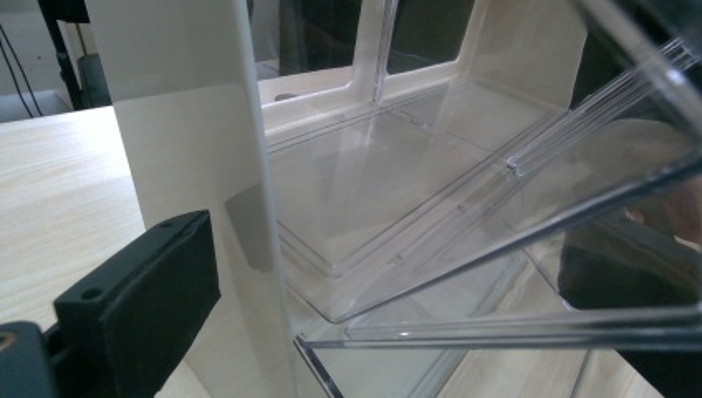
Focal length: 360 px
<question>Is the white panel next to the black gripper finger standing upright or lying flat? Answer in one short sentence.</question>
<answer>The white panel is standing upright.</answer>
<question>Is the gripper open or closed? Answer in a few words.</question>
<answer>It is open.</answer>
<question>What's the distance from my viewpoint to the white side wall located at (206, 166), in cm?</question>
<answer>8.1 cm</answer>
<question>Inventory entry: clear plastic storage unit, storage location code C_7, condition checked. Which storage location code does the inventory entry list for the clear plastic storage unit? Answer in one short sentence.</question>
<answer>The storage location code is C_7.</answer>
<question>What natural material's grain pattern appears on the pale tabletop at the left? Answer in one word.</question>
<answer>Wood</answer>
